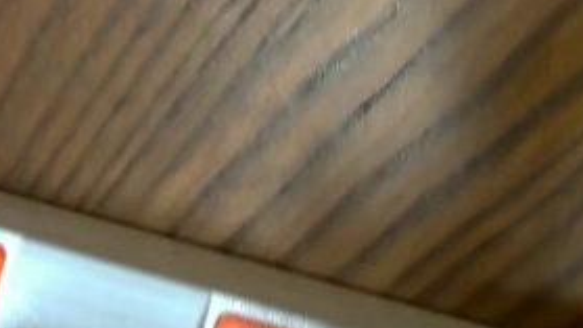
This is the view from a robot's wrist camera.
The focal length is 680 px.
From where the picture was taken, pixel (x=11, y=72) is about one hundred thirty-three millimetres away.
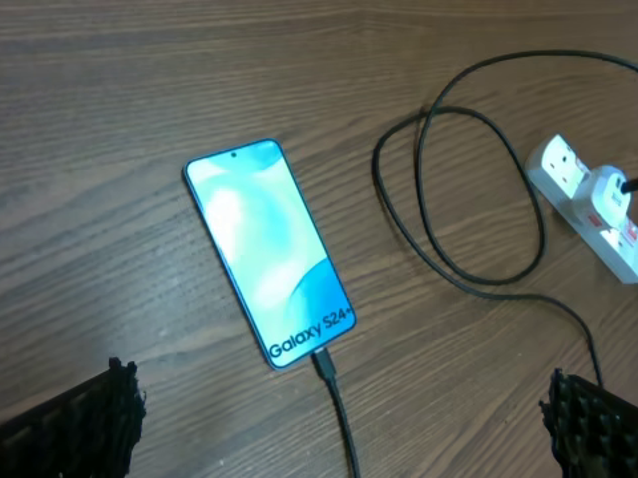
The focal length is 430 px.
From where the picture was taken, pixel (x=48, y=264) is about two hundred sixty-four millimetres away.
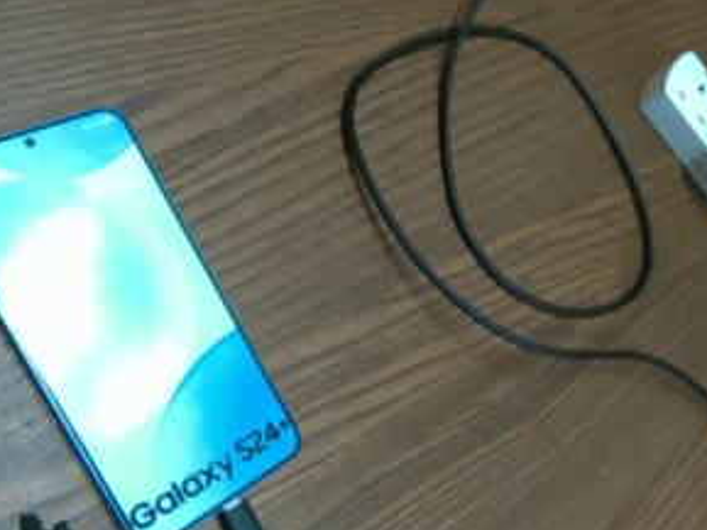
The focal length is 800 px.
From where the picture was taken, pixel (x=490, y=404) is about three hundred ninety-three millimetres away.
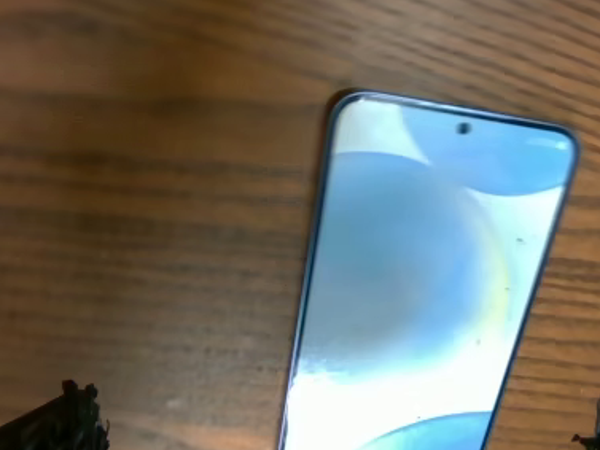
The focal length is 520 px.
From where the picture was taken, pixel (x=412, y=62) is about one hundred forty-four millimetres away.
